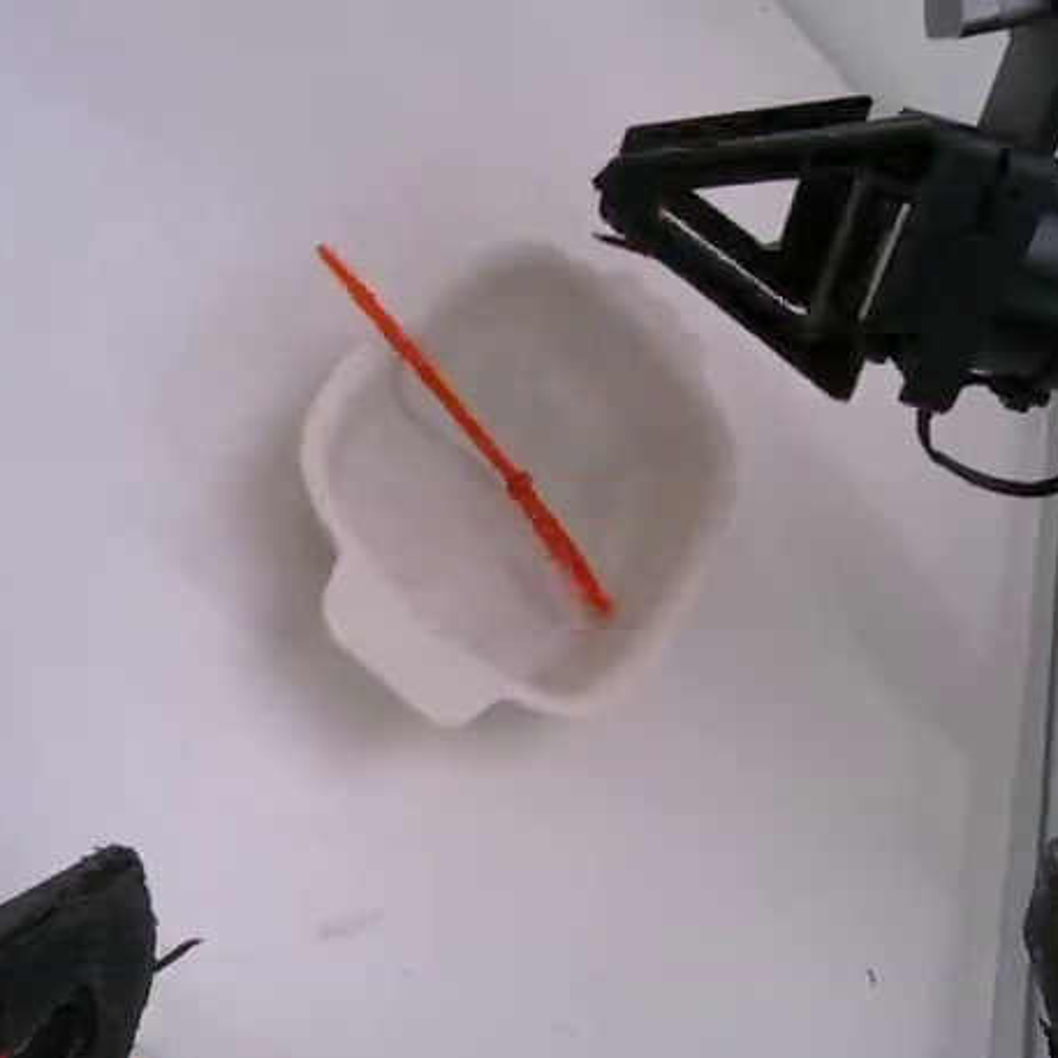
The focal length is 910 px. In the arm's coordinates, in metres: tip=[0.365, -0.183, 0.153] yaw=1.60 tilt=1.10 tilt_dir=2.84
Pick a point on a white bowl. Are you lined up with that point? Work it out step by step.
White bowl: at (357, 621)
Where the gripper would land if lowered vertically: (199, 1022)
Gap right in the picture ≈ 0.014 m
Gap up in the picture ≈ 0.101 m
Picture right, in the arm's axes = (cos(yaw), sin(yaw)) = (cos(1.60), sin(1.60)) = (-0.029, 1.000)
Picture up, in the arm's axes = (-sin(yaw), cos(yaw)) = (-1.000, -0.029)
Move = gap right · picture right + gap up · picture up = 0.014 · (-0.029, 1.000) + 0.101 · (-1.000, -0.029) = (-0.101, 0.011) m
Target = tip + move = (0.365, -0.183) + (-0.101, 0.011) = (0.264, -0.172) m
Length of the move = √((-0.101)² + 0.011²) = 0.102 m
Lined up (within 0.02 m)? 0.102 ≥ 0.02, so no
